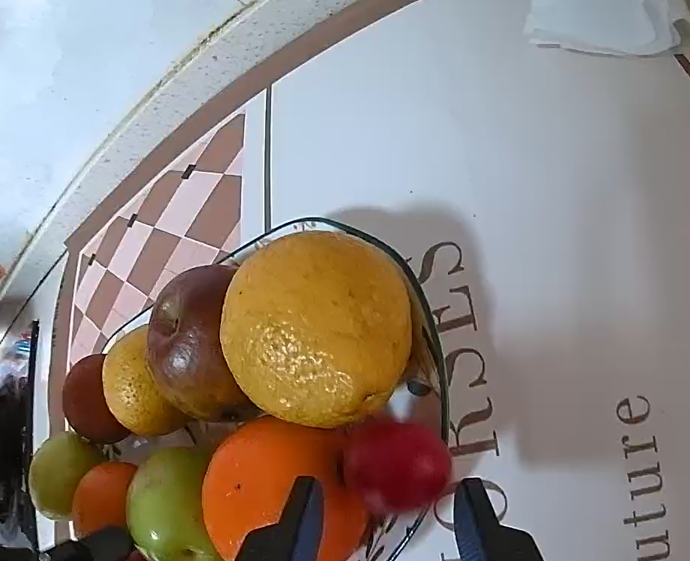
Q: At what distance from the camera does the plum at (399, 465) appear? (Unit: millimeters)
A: 121mm
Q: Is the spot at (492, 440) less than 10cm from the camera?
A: no
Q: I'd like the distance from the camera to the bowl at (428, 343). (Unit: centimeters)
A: 14.3cm
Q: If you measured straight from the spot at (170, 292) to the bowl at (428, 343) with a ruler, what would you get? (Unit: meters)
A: 0.104m
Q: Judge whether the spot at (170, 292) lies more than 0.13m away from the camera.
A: yes
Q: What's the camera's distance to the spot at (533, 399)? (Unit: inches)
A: 5.7in
